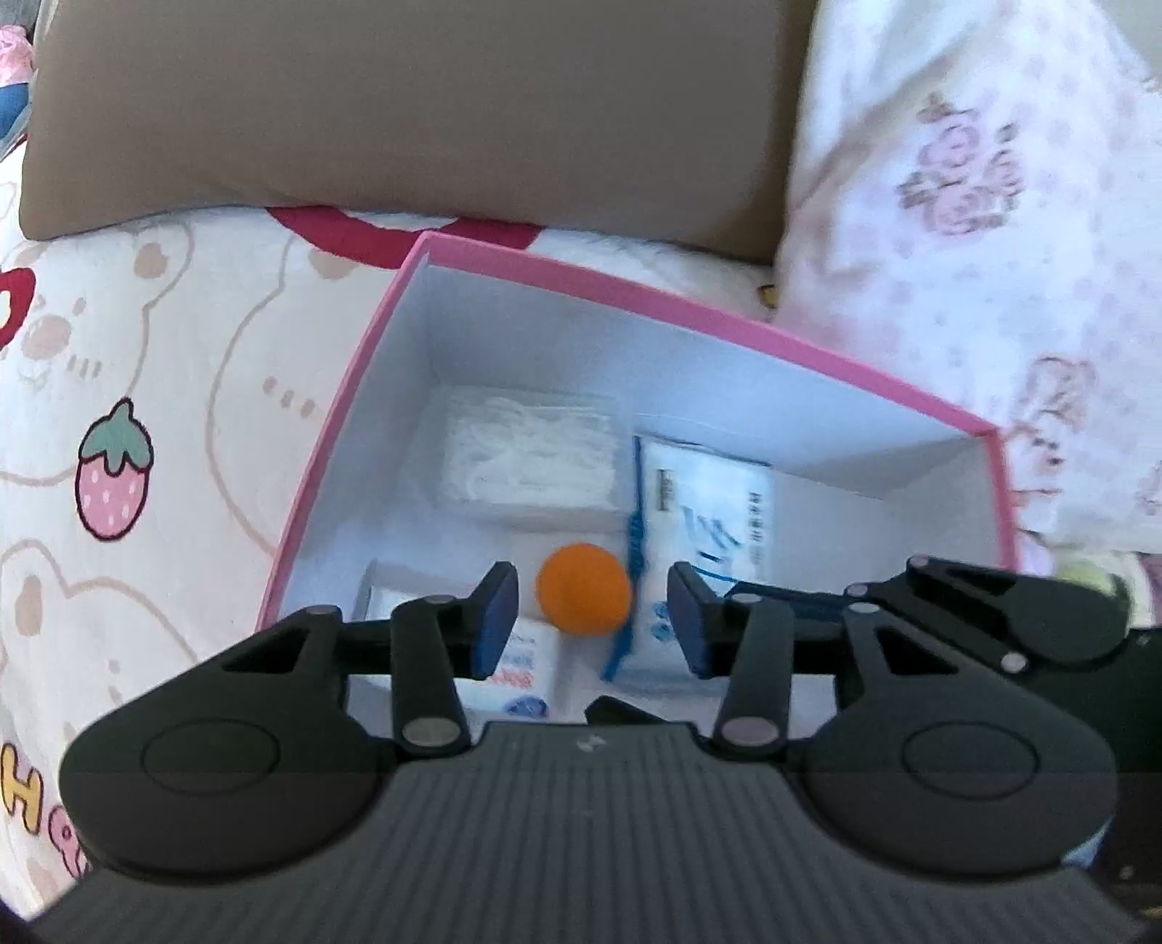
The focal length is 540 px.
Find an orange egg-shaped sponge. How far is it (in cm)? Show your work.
Pixel: (582, 584)
Opposite edges: (536, 589), (631, 589)
Apparent span = 631 − 536 = 95 px
Physical span ≈ 4.1 cm
Depth = focal length × physical span ÷ apparent span = 540 × 4.1 ÷ 95 = 23.3 cm
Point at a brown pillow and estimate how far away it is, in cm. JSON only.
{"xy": [647, 119], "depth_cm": 24.8}
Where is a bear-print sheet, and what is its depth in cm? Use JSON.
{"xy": [175, 355], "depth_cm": 24.6}
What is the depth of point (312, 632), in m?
0.081
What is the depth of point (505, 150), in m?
0.268
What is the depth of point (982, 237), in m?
0.213
